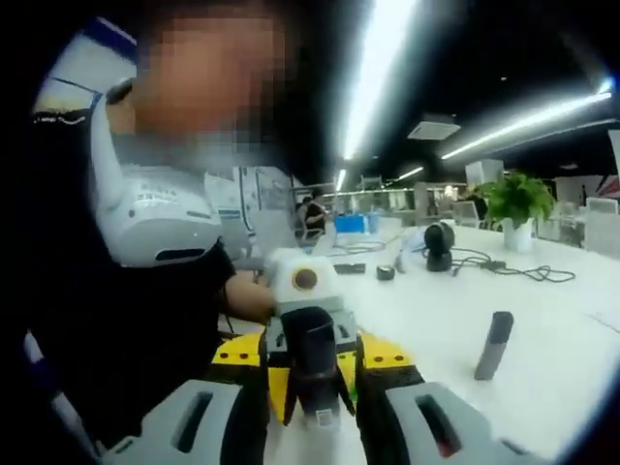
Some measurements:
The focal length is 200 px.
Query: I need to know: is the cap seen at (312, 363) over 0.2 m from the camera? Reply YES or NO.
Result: NO
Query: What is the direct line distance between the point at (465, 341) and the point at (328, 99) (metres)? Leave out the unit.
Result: 3.14
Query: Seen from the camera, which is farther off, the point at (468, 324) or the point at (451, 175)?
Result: point at (451, 175)
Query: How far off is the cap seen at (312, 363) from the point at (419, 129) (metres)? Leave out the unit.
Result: 4.12
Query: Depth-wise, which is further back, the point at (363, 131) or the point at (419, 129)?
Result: point at (363, 131)
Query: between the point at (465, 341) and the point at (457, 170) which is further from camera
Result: point at (457, 170)
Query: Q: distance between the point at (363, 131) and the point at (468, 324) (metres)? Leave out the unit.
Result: 4.12
